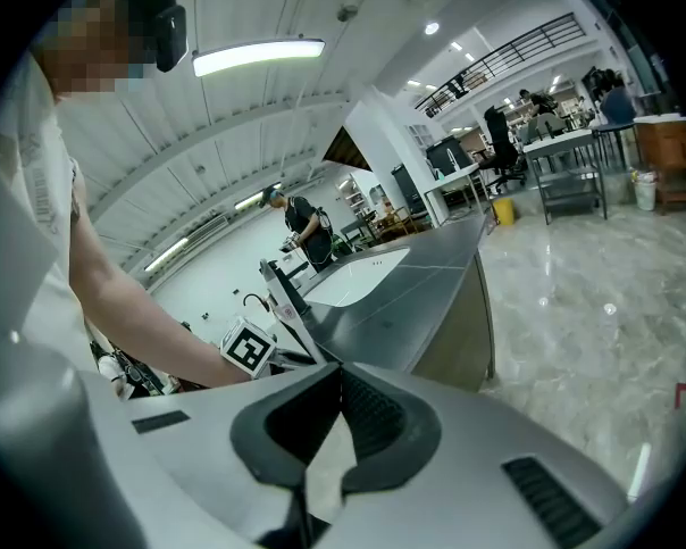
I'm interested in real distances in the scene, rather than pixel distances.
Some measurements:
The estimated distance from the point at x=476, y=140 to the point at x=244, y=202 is 897 cm.
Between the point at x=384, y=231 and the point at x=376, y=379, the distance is 337 cm.
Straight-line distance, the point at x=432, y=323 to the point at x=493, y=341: 64 cm.
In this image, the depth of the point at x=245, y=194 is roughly 335 cm.
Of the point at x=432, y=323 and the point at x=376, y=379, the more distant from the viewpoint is the point at x=432, y=323.
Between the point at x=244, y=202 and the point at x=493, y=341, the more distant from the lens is the point at x=244, y=202.
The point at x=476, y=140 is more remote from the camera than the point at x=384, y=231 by 185 cm.
